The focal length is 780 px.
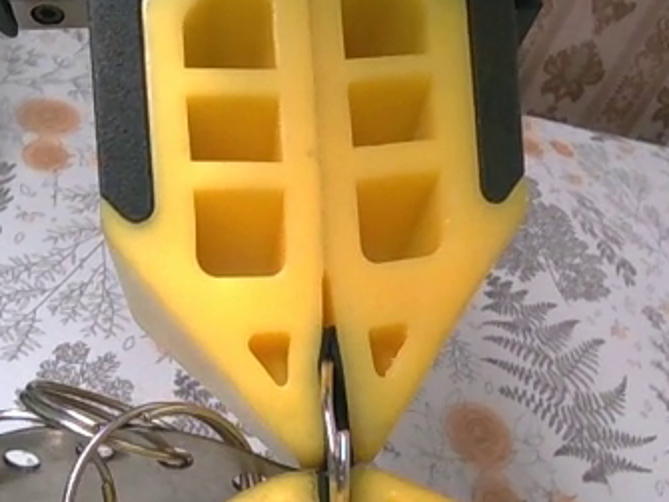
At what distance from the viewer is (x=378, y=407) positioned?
0.302 feet

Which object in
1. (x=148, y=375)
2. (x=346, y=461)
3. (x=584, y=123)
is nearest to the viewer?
(x=346, y=461)

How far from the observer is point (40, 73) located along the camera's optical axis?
0.532m

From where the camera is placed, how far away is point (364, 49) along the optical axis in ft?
0.339

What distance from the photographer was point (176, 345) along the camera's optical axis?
0.099 meters

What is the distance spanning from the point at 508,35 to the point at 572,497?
36.7cm

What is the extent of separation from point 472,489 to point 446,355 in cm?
8.6

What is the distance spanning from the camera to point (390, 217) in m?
0.100

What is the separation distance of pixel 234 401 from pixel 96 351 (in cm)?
30.6

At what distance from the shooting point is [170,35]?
90 mm

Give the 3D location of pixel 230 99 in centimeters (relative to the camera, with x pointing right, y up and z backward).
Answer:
(-1.2, 1.8, -9.0)

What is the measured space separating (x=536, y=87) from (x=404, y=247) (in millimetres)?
742

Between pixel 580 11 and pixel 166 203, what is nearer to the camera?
pixel 166 203

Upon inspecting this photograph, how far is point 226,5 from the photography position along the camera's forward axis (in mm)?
94

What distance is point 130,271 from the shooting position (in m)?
0.090

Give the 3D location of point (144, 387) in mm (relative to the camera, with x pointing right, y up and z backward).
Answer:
(-92, -65, -377)

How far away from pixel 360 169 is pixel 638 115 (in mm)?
827

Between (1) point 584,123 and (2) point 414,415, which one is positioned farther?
(1) point 584,123

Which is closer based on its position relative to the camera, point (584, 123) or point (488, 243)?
point (488, 243)

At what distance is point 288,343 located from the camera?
92 millimetres

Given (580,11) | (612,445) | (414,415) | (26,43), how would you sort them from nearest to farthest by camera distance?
(414,415), (612,445), (26,43), (580,11)

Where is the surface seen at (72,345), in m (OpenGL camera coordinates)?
(-0.128, -0.046, -0.382)

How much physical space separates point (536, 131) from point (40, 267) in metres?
0.465
